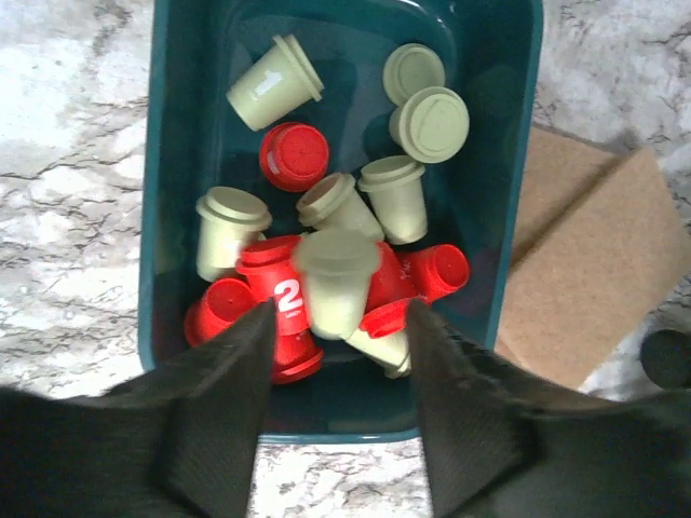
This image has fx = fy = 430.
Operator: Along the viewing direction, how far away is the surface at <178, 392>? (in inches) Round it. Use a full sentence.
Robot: Along the camera's viewing axis, the surface at <178, 392> is 3 inches out.
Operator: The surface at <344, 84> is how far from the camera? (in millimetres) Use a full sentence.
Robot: From the lens, the surface at <344, 84> is about 237 millimetres away.
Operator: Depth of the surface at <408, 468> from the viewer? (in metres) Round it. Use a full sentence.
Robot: The surface at <408, 468> is at a depth of 0.29 metres.
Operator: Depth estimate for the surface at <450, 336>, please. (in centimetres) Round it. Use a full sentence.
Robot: From where the picture was taken, the surface at <450, 336> is about 11 centimetres away.
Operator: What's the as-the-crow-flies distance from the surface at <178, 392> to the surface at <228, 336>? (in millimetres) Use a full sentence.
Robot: Between the surface at <178, 392> and the surface at <228, 336>, the distance is 34 millimetres.
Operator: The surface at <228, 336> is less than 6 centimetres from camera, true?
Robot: No
